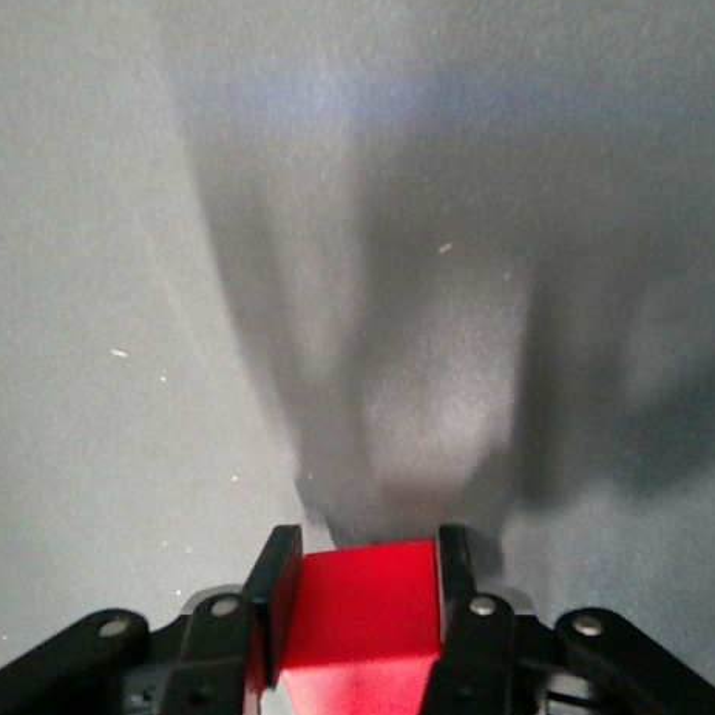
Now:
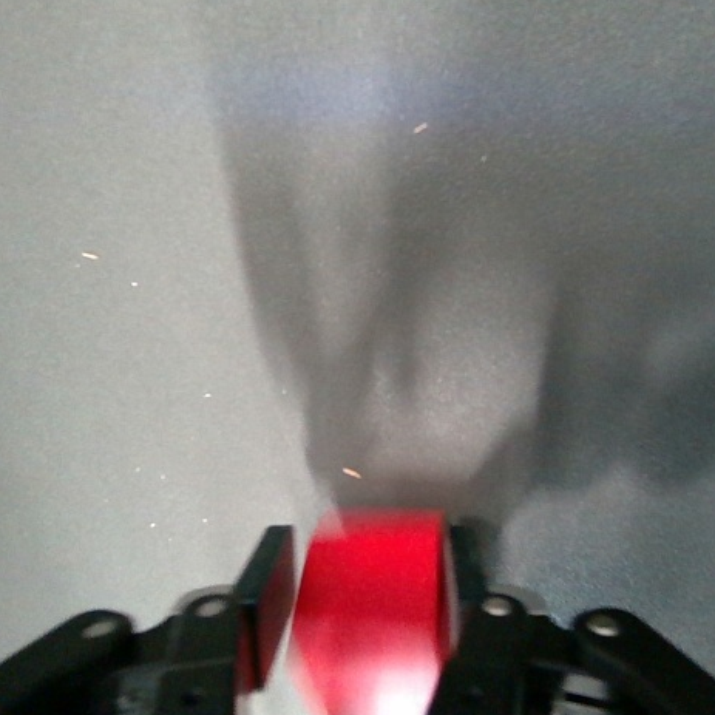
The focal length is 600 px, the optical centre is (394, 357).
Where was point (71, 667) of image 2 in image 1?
on the gripper
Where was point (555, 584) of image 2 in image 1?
hidden
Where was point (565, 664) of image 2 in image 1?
on the gripper
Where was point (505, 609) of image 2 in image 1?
on the gripper
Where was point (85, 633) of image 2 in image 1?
on the gripper
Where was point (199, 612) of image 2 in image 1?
on the gripper
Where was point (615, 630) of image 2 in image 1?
on the gripper
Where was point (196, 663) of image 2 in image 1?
on the gripper
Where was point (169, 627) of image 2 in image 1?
on the gripper
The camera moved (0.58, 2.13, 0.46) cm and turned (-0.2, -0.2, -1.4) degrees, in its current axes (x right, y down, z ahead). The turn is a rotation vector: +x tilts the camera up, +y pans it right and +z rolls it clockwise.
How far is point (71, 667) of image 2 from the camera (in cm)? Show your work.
Same point in image 1: it moves with the camera, so can't triangulate
Estimated depth ≈ 9.8 cm
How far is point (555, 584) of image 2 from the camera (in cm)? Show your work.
Same point in image 1: hidden, so can't triangulate
Estimated depth ≈ 16.2 cm
